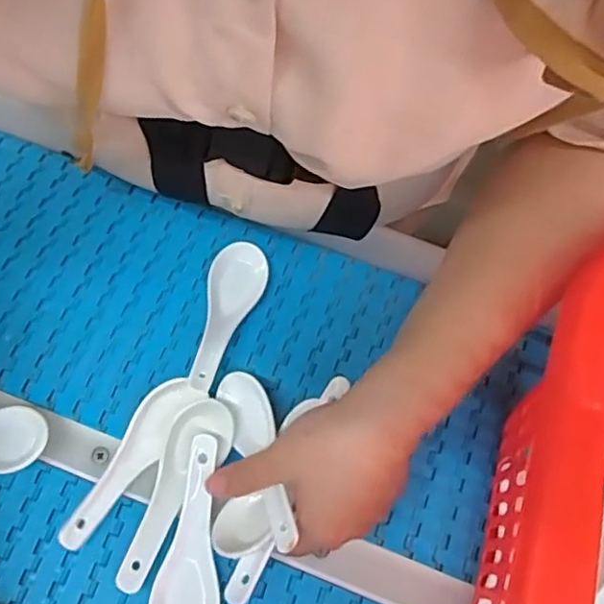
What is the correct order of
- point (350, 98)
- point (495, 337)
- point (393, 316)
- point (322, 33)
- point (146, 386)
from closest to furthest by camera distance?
1. point (322, 33)
2. point (350, 98)
3. point (495, 337)
4. point (146, 386)
5. point (393, 316)

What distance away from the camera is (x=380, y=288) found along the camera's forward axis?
470 millimetres

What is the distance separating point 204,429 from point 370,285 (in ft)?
0.548

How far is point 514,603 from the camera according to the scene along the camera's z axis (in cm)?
24.0

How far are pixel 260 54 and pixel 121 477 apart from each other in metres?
0.272

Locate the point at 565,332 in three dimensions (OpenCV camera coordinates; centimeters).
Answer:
(11.4, 1.4, 28.8)

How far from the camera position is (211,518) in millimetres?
374

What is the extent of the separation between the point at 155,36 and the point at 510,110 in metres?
0.148

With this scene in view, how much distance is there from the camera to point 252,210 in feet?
1.255

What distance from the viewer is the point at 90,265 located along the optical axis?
44.5cm

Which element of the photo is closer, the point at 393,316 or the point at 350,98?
the point at 350,98

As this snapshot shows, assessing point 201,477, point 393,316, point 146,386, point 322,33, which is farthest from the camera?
point 393,316

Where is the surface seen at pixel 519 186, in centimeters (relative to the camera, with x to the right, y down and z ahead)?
(11.6, -6.2, 35.4)

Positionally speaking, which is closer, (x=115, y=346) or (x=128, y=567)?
(x=128, y=567)

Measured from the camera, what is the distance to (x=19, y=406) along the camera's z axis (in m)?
0.383

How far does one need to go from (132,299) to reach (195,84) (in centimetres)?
22.5

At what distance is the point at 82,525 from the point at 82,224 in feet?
0.723

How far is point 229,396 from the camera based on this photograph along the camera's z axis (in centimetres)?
41.0

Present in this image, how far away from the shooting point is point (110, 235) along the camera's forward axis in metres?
0.456

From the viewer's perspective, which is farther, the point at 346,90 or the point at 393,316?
the point at 393,316

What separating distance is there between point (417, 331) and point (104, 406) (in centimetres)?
21.2

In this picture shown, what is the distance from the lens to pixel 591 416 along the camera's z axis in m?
0.266

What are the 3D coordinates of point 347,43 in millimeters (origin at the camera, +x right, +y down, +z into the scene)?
(14, -86, 210)
